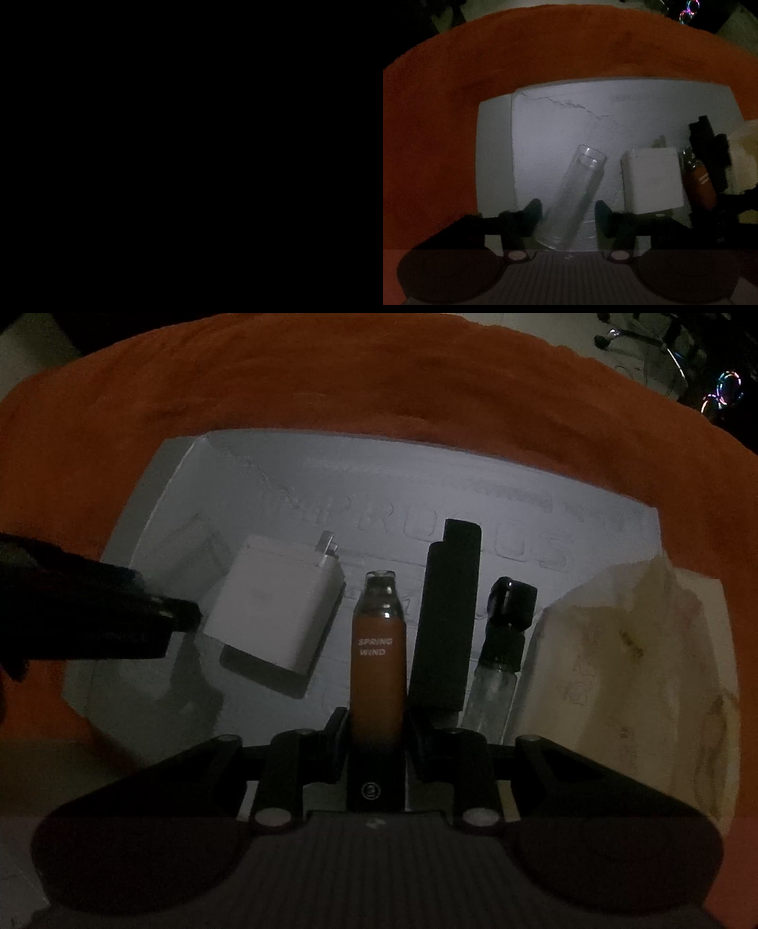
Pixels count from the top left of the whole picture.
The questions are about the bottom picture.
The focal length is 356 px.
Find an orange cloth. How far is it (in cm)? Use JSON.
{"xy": [379, 384], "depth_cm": 22.5}
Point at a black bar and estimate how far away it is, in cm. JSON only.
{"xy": [447, 621], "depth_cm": 15.5}
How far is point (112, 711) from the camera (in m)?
0.18
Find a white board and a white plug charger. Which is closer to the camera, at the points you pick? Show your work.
White board: at (426, 479), depth ≈ 19.7 cm
White plug charger: at (280, 617), depth ≈ 15.8 cm
Depths: 15.8 < 19.7
Answer: white plug charger
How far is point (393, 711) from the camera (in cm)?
13.3
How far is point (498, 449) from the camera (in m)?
0.21
